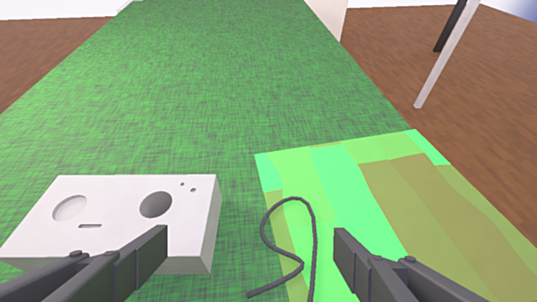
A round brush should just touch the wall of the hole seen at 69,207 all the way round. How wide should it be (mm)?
30 mm
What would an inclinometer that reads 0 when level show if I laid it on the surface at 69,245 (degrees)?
0°
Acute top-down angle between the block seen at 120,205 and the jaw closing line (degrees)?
1°
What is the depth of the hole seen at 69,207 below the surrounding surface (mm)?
5 mm
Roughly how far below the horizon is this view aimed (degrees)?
46°
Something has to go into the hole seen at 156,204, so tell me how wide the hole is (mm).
32 mm
